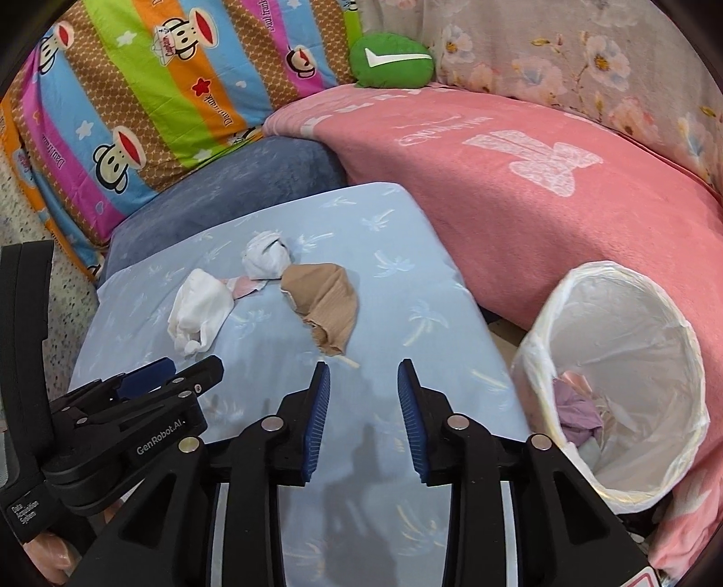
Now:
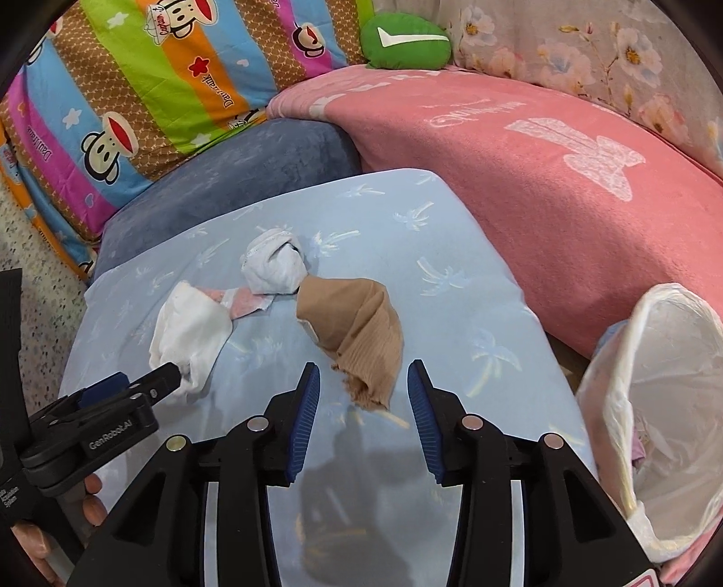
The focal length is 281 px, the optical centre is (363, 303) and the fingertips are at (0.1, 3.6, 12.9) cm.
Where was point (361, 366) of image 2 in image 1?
[323, 321]
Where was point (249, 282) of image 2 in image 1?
[248, 271]
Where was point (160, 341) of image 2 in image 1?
[178, 313]
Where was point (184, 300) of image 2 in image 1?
[198, 281]
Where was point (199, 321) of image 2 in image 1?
[209, 297]
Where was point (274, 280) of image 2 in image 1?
[266, 268]
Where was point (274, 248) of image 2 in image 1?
[266, 244]
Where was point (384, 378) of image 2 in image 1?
[341, 331]
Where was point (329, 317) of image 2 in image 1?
[303, 289]
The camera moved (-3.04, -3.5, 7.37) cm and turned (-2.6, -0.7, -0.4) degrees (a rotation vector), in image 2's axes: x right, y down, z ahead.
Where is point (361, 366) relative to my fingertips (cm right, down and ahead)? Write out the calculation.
Same point in image 1: (323, 321)
Lens distortion: small
With the camera's turn undone = (323, 321) rotated by (2.6, 0.7, 0.4) degrees = (326, 308)
Parallax in y = 308 − 366 = -58 px
Pixels from centre = 308 − 303 = 5 px
Depth = (focal length × move down − pixels from centre × move ahead) / parallax = (281 × (-3.5) − 5 × 7.37) / (-58) = (-983.5 − 36.85) / (-58) = -1020.35 / (-58) = 17.6 cm
Right of the camera = (x − centre x) × depth / focal length = (361 − 363) × 17.6 / 281 = -0.1 cm
Down from the camera = (y − centre y) × depth / focal length = (366 − 303) × 17.6 / 281 = 3.9 cm
Offset = (right, down, depth) − fingertips = (-0.1, 3.9, 17.6) − (0.1, 3.6, 12.9) = (-0.2, 0.3, 4.7) cm
Would closing now pinch that exact spot? no
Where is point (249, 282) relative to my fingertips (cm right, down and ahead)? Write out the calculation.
Same point in image 1: (248, 271)
Lens distortion: too large to triangulate
Depth by eye ≈ 23.7 cm
Right of the camera ≈ -10.2 cm
Down from the camera ≈ -1.9 cm
Offset = (right, down, depth) − fingertips = (-10.2, -1.9, 23.7) − (0.1, 3.6, 12.9) = (-10.3, -5.5, 10.8) cm
Would closing now pinch that exact spot? no
